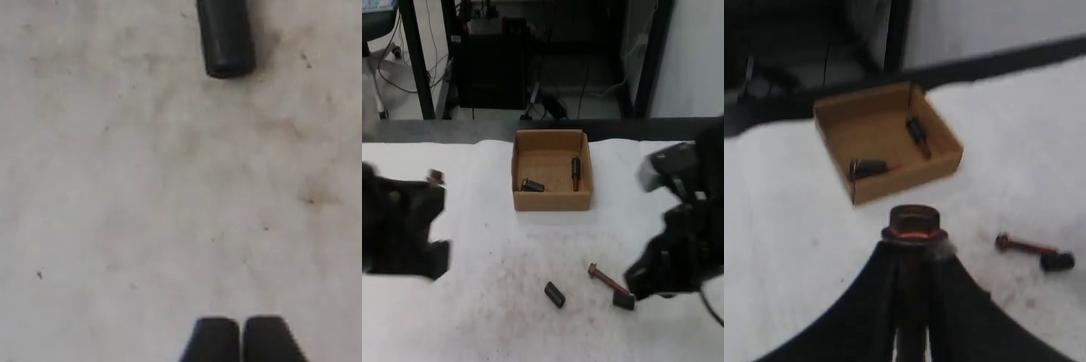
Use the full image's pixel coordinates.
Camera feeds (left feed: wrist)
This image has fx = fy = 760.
shallower of the spot at [341, 290] and the spot at [86, 67]: The spot at [341, 290].
range the loose sleeve at [224, 22] to the spot at [290, 351]: 0.17 meters.
real distance the spot at [37, 150] to the spot at [40, 84]: 0.03 meters.
the loose sleeve at [224, 22] camera distance: 0.26 meters.
range the spot at [101, 215] to the spot at [86, 67]: 0.06 meters.
additional distance the spot at [40, 84] beyond the spot at [317, 223]: 0.05 meters.
nearest pick (the spot at [37, 150], the spot at [290, 351]): The spot at [290, 351].
